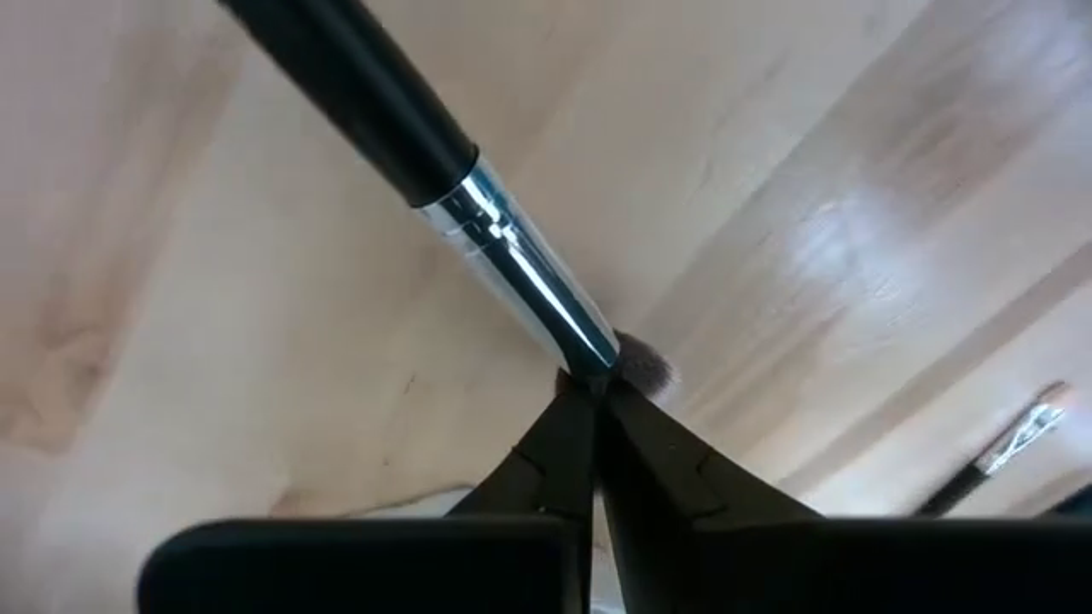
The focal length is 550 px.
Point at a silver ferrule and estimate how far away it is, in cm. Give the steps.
Position in the image: (480, 220)
Edges: (501, 300), (555, 255)
Span in pixels = sqrt((555 - 501)**2 + (300 - 255)**2) = 70 px
Physical span ~ 1.1 cm
Depth = focal length * physical span / span in pixels = 550 * 1.1 / 70 = 8.6 cm
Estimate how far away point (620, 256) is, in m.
0.114
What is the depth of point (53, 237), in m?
0.089
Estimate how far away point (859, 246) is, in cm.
12.5
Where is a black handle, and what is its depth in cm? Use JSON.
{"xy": [325, 36], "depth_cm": 6.1}
